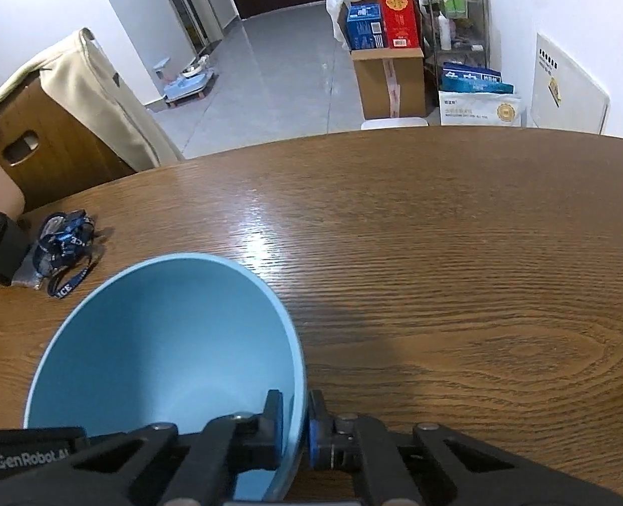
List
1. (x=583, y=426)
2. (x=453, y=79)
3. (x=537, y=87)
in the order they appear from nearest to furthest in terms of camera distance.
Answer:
(x=583, y=426), (x=537, y=87), (x=453, y=79)

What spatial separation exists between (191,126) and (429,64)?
144.7 centimetres

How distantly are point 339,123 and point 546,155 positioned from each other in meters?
1.616

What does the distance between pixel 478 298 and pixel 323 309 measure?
0.097 metres

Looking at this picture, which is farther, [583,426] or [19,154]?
[19,154]

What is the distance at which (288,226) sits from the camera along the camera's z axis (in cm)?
28.1

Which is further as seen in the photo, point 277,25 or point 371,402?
point 277,25

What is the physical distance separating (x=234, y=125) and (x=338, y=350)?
204.2cm

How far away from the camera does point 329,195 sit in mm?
293

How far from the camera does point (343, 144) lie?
13.19 inches

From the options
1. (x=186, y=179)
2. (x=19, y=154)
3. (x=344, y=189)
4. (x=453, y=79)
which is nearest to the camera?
(x=344, y=189)

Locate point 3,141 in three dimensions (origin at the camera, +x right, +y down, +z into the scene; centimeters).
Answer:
(-56.2, -24.1, 49.7)

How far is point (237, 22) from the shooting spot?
3.861 m

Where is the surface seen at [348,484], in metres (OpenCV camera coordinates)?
(0.020, 0.113, 0.158)

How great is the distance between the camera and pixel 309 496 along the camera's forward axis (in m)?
0.156

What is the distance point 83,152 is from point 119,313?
485 mm

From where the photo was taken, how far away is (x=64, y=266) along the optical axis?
12.68 inches

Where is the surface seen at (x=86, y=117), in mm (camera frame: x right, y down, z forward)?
(-331, -220, 464)

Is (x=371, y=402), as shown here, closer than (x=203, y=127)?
Yes

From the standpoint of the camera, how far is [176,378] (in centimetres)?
18.7

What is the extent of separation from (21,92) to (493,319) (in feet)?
2.363

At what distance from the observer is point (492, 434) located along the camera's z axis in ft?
0.519

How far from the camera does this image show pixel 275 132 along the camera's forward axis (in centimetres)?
187.0
